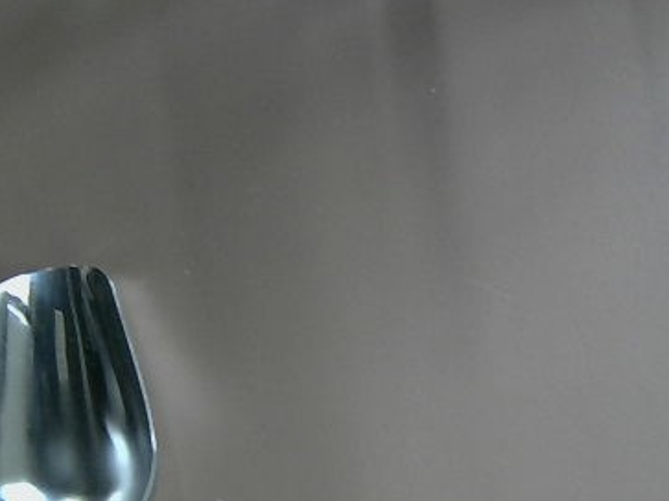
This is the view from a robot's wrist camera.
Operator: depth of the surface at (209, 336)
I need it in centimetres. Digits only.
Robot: 44.0
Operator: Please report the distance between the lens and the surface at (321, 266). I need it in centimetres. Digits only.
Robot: 43.5
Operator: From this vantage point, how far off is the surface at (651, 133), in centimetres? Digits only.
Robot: 42.0
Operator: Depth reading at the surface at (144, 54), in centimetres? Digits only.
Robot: 45.4
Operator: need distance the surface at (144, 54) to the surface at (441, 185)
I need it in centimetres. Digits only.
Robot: 16.6
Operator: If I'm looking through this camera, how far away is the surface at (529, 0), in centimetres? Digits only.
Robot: 43.2
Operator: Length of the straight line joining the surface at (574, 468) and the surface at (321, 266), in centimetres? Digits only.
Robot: 16.3
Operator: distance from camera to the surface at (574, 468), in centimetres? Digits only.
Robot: 41.3
